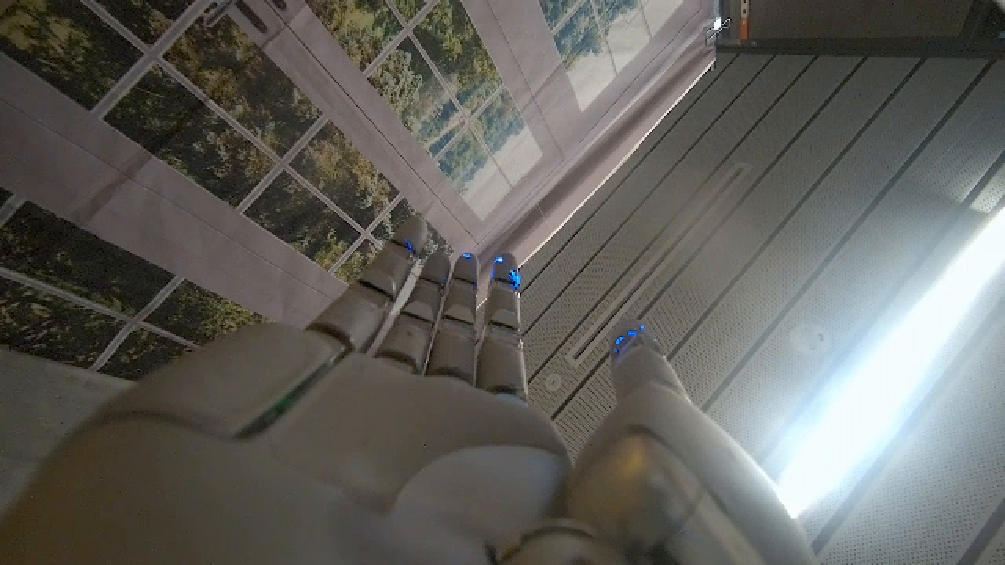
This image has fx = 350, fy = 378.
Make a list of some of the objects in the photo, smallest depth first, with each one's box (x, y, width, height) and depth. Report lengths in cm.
1. window print curtain: [0, 0, 707, 378], 58.2 cm
2. white ceiling light: [779, 213, 226, 303], 102.9 cm

